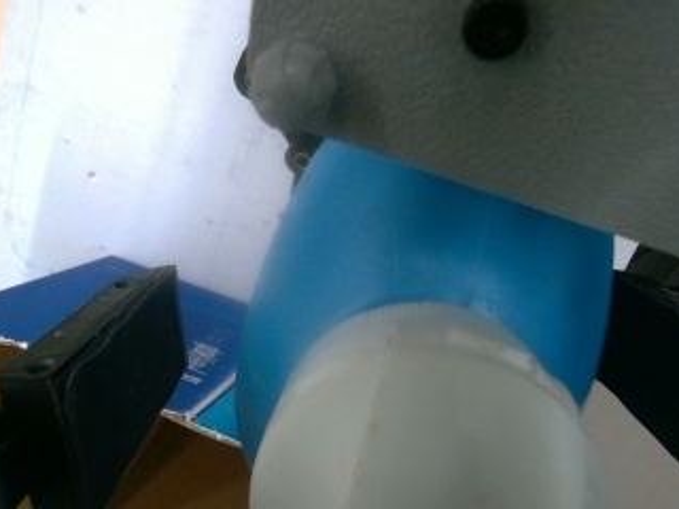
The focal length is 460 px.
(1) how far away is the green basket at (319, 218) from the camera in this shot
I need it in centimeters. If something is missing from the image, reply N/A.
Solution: N/A
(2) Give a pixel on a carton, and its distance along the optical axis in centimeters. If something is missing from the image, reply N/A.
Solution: (213, 342), 29.8 cm
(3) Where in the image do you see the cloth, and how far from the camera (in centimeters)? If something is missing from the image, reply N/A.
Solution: N/A
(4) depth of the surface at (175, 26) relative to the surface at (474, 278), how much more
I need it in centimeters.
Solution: 27.4 cm
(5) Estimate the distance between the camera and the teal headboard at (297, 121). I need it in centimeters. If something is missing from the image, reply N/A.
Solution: N/A
